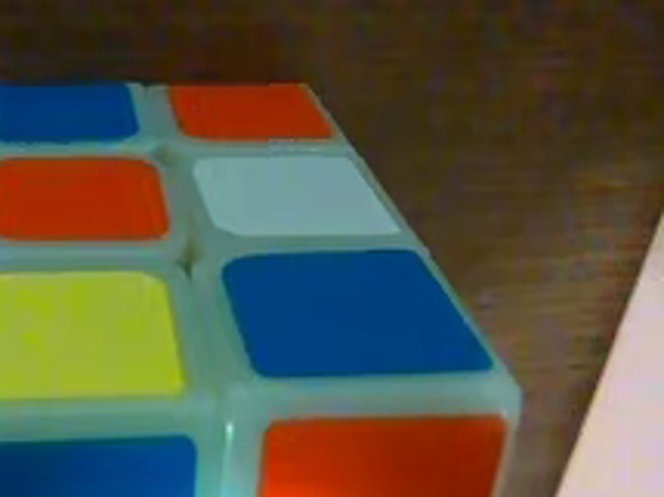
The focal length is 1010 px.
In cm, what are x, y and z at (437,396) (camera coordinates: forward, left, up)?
(6.4, -0.6, -0.9)

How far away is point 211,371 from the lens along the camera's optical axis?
0.062 meters

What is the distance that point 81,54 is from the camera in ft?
0.342

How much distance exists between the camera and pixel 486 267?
0.131 m

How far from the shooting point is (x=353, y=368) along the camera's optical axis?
6.4 cm

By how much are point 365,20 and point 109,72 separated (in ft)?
0.092

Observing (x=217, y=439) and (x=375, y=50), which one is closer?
(x=217, y=439)

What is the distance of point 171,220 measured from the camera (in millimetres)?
78

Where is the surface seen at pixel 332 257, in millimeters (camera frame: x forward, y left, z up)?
(76, 0, -1)

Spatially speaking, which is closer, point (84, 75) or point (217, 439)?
point (217, 439)

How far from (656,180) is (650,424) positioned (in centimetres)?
2.9

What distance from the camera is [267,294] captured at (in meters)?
0.070

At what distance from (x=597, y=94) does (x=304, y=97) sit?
0.116 feet

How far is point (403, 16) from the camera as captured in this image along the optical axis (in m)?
0.112

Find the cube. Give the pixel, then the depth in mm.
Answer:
(72,338), 63 mm

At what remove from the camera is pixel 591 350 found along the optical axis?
5.58 inches

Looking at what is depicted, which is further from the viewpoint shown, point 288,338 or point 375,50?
point 375,50
